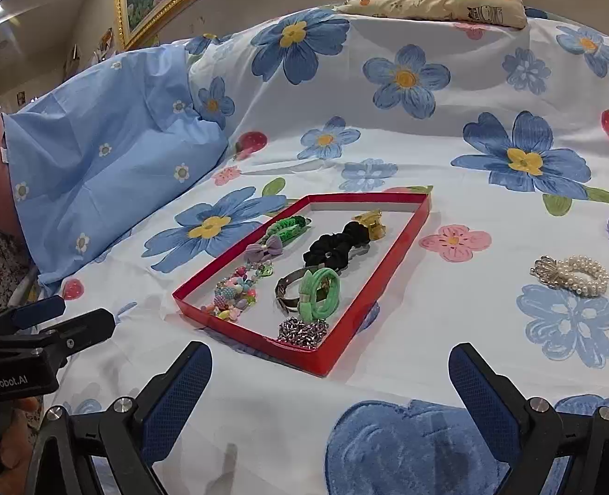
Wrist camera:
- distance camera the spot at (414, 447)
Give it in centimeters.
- Somewhere near 10.7 cm.
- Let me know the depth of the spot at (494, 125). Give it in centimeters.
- Approximately 44.6 cm.
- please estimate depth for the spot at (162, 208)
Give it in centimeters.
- About 65.0 cm from the camera.
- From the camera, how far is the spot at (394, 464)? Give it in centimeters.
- Roughly 10.5 cm.
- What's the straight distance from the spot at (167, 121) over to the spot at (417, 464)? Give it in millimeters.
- Roughly 989 mm in a straight line.
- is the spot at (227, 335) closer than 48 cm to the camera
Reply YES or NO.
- YES.
